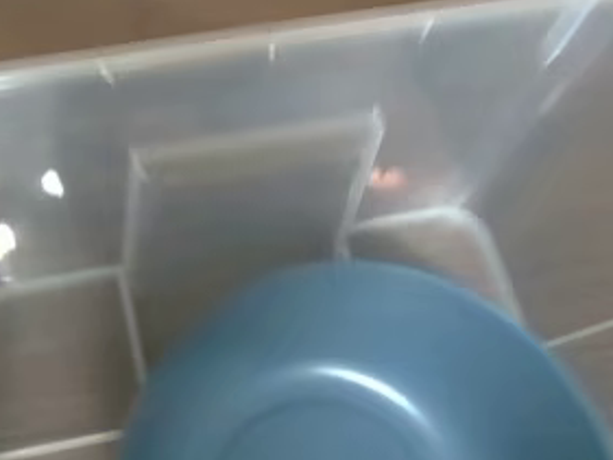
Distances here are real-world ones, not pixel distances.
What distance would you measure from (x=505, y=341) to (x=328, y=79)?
111mm

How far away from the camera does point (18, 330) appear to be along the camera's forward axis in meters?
0.293

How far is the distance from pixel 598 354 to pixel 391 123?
0.128 m

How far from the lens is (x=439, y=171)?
312 mm

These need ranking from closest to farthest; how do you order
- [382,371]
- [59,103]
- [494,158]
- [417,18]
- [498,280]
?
1. [59,103]
2. [417,18]
3. [382,371]
4. [494,158]
5. [498,280]

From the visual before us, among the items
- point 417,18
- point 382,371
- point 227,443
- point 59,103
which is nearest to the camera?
point 59,103

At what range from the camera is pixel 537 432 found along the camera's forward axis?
25.5 centimetres

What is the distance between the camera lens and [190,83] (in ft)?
0.704

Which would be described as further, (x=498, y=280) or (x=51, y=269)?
(x=498, y=280)

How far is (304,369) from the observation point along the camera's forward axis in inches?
11.04

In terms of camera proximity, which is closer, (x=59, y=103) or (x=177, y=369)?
(x=59, y=103)

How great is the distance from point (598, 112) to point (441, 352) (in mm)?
101

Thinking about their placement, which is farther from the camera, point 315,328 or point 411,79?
point 315,328

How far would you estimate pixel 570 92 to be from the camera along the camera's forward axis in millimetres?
280

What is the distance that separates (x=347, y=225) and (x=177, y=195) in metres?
0.093

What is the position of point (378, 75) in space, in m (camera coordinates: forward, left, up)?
(0.239, -0.022, 0.050)

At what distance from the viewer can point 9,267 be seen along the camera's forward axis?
0.284m

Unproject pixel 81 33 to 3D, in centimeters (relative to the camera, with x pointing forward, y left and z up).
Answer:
(37.0, 12.1, 10.6)

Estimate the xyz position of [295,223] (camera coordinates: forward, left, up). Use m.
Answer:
(0.308, 0.006, 0.003)

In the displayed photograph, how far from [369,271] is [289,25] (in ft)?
0.614

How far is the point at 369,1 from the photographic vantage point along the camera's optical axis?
1.378 feet

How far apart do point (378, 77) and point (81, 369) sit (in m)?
0.169

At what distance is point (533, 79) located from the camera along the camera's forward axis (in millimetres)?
271
